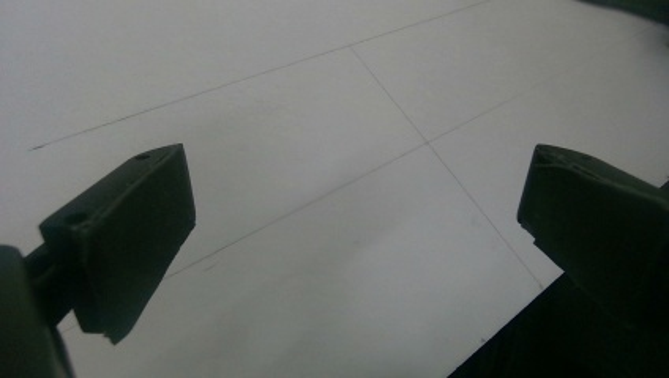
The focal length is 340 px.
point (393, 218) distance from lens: 19 cm
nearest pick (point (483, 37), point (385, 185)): point (385, 185)
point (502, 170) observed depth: 22 cm
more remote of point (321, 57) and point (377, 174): point (321, 57)
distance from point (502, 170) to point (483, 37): 13 cm
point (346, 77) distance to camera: 23 cm
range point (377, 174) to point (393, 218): 3 cm
